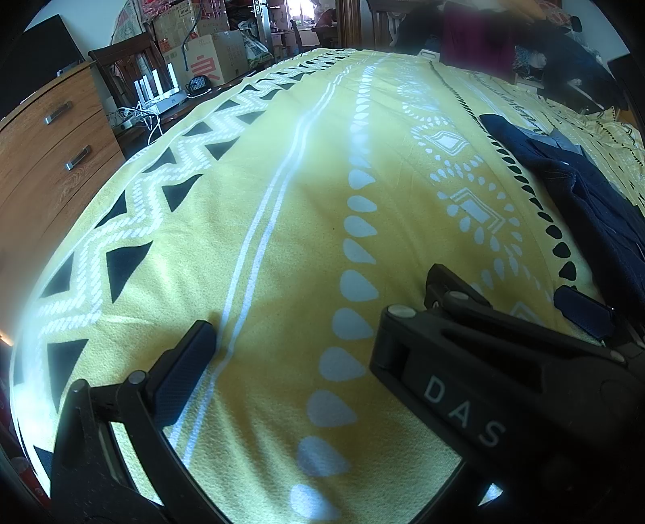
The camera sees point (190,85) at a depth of 33.6 in.
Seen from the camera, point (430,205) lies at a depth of 5.1 in.
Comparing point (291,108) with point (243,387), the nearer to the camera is point (243,387).
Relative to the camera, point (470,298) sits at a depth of 2.6 in.
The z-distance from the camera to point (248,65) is 46.2 in.
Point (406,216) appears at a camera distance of 4.9 in.
